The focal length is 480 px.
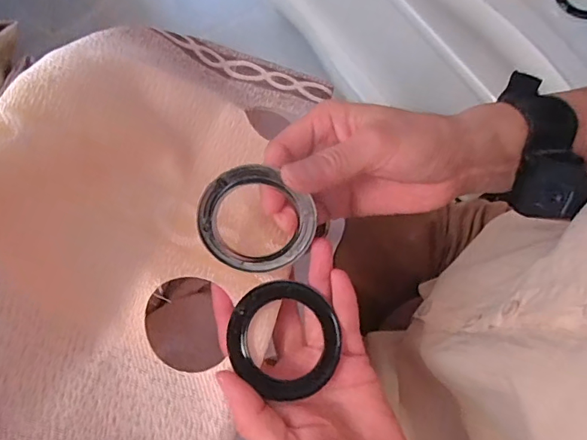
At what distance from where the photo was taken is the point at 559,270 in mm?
244

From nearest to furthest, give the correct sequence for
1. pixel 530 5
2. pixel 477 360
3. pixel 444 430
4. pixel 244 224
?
pixel 477 360
pixel 244 224
pixel 444 430
pixel 530 5

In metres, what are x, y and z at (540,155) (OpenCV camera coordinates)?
(0.145, -0.038, 0.294)

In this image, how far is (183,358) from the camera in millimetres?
305

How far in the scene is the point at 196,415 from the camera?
9.86 inches

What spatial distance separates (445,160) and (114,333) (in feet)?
0.674

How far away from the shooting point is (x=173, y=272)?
265 millimetres

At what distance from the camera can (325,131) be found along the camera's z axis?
0.888 feet

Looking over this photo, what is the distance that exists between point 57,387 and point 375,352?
0.274 meters

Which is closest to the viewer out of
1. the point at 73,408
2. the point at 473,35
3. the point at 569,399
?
the point at 569,399

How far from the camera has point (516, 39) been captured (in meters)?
0.576

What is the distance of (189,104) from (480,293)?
0.779 feet

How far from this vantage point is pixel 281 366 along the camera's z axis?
27.5cm

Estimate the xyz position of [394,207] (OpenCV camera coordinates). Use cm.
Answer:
(6.1, -0.7, 29.6)

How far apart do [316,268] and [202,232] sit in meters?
0.067

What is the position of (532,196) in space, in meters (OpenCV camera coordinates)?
(0.133, -0.013, 0.276)

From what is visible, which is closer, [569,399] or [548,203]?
[569,399]

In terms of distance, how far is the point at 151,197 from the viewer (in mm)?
273

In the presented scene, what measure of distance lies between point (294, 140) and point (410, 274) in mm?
224

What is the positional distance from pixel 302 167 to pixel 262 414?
12.7cm

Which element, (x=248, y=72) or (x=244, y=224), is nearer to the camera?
(x=244, y=224)

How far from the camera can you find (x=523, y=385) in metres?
0.228
